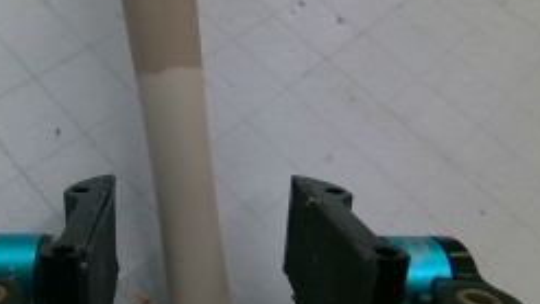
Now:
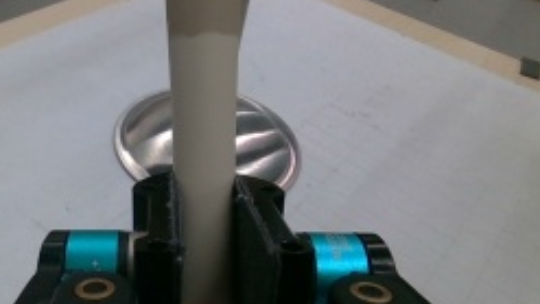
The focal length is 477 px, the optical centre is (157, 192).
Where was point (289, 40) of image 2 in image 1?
out of view
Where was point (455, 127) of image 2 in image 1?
out of view
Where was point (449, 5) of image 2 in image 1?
out of view
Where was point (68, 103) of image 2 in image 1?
out of view
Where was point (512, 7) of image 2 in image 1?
out of view
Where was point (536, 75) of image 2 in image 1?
out of view
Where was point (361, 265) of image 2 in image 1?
on the gripper
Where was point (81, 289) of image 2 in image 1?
on the gripper
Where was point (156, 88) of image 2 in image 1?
out of view
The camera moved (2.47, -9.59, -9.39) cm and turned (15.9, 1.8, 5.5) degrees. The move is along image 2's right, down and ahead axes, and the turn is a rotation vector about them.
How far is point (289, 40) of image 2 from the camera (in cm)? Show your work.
Match in image 1: out of view, so can't triangulate
Depth by eye ≈ 51.3 cm
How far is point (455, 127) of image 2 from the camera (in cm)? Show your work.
Match in image 1: out of view, so can't triangulate
Depth by eye ≈ 42.7 cm
